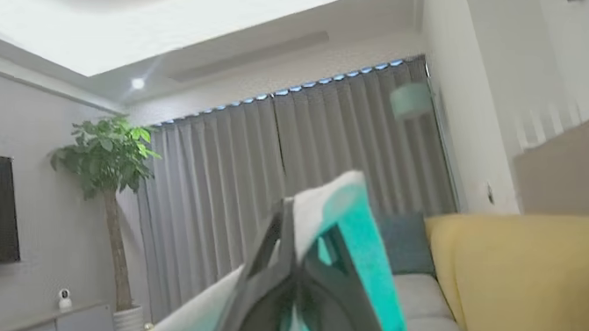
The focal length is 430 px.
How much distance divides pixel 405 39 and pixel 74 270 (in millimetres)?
3402

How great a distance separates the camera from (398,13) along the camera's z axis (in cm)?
362.4

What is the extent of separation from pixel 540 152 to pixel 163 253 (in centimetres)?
369.7

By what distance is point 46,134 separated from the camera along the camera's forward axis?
3422 millimetres

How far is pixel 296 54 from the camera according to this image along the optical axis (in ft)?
13.534

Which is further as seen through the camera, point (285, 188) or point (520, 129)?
point (285, 188)

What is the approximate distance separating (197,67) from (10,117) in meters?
1.566

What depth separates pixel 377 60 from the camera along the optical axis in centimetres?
396.6

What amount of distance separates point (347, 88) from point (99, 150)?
221.4cm

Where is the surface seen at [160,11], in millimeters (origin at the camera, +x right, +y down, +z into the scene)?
(-973, -1112, 3155)

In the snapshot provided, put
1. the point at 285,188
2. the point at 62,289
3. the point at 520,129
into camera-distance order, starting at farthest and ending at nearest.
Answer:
the point at 285,188, the point at 62,289, the point at 520,129

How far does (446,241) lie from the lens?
1.864 metres

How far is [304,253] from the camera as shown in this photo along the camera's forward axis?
0.276 feet

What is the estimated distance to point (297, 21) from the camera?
3.490 metres

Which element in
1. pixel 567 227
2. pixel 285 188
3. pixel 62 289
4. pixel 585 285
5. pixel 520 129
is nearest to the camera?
pixel 585 285

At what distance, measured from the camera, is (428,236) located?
108.50 inches

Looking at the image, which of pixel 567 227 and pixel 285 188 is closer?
pixel 567 227

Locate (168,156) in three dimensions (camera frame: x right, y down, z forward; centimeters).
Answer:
(-127.6, -8.8, 440.3)

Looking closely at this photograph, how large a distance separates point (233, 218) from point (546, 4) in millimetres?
3090

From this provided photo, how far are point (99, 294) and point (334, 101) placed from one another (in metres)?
2.634

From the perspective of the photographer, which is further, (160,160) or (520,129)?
(160,160)

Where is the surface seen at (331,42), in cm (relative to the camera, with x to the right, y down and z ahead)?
(33.6, -112.2, 397.9)

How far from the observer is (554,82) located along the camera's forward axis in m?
1.766
